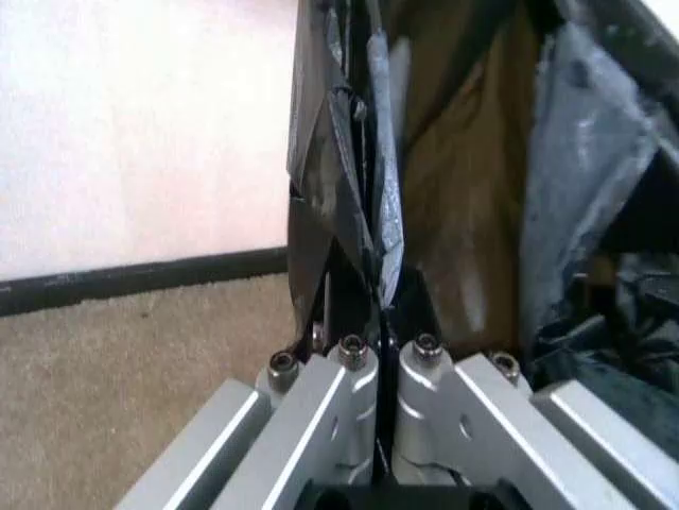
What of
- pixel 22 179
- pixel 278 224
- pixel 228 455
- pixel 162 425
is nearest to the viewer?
pixel 228 455

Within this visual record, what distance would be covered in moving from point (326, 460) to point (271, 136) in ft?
1.262

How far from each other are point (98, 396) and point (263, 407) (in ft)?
1.610

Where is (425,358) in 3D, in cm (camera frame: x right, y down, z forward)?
(2.3, 2.0, 9.0)

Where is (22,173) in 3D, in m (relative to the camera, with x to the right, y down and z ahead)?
(-0.325, -0.064, 0.348)

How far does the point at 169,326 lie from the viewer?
0.519m

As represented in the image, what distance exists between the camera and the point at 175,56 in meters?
0.326

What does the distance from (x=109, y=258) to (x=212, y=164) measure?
0.186 metres

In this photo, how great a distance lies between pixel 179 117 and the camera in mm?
367

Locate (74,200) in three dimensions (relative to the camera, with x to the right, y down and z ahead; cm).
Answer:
(-30.3, -4.9, 38.8)

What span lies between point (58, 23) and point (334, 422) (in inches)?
13.70

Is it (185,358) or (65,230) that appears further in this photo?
(185,358)

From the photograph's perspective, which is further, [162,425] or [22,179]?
[162,425]

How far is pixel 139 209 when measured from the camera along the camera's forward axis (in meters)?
0.429

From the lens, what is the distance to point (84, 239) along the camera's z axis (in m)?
0.429

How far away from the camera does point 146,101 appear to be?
34.3cm

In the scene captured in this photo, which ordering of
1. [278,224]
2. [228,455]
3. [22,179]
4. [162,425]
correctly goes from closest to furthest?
1. [228,455]
2. [22,179]
3. [162,425]
4. [278,224]

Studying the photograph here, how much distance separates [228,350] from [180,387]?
78 mm

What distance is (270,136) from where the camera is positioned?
42.3cm

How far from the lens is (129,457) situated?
1.416ft

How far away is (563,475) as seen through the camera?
0.190 feet

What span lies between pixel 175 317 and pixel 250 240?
145 mm
